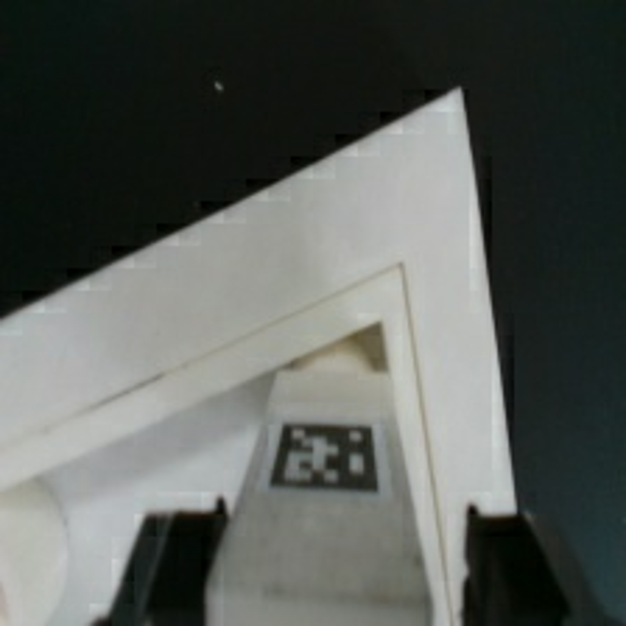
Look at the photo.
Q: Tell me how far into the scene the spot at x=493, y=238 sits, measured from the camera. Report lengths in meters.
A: 0.142m
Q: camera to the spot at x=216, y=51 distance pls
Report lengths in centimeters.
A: 14.1cm
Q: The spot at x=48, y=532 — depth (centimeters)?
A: 14.5cm
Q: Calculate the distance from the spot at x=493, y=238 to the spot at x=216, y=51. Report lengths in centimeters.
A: 9.5cm
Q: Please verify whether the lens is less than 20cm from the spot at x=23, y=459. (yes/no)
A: yes
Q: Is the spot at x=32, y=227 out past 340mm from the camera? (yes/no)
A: no
